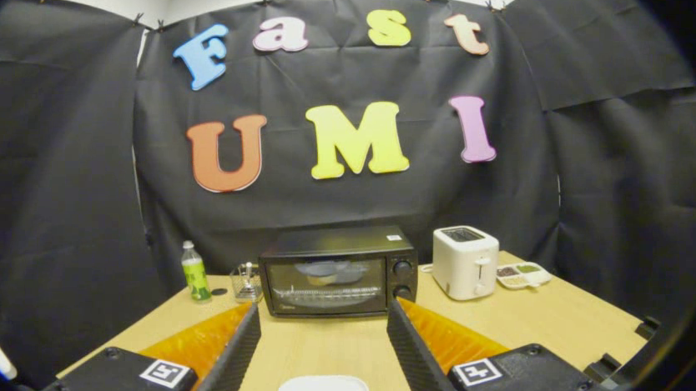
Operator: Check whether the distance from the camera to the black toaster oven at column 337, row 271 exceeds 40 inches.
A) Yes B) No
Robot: B
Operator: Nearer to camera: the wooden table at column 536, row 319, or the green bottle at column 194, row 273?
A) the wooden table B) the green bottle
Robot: A
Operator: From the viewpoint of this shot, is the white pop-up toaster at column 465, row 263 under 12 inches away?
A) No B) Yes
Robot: A
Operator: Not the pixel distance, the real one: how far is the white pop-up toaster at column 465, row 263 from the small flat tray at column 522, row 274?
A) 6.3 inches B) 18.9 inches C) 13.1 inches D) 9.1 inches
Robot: D
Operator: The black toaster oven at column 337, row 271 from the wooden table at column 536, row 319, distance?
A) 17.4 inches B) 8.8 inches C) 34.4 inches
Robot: A
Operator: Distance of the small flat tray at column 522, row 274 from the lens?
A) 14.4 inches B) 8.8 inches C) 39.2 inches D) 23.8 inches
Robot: D
